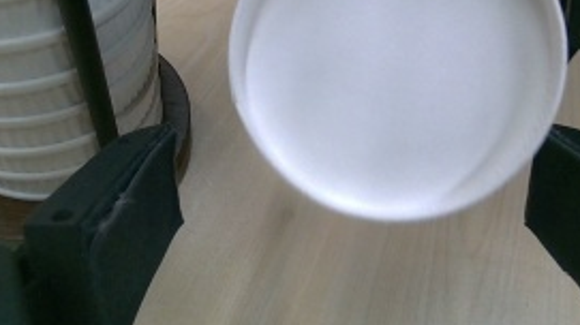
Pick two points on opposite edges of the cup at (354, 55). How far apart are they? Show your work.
Physical size ≈ 5.8 cm
Endpoints: (230, 55), (566, 55)
Apparent size = 566 - 230 = 336 px
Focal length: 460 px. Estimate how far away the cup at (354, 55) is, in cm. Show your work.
Distance from the camera = focal length * physical size / apparent size = 460 * 5.8 / 336 = 7.9 cm
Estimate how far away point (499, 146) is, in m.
0.083
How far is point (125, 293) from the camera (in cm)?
7.1
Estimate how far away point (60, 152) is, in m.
0.148
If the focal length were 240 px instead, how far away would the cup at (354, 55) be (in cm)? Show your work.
Distance from the camera = focal length * physical size / apparent size = 240 * 5.8 / 336 = 4.1 cm
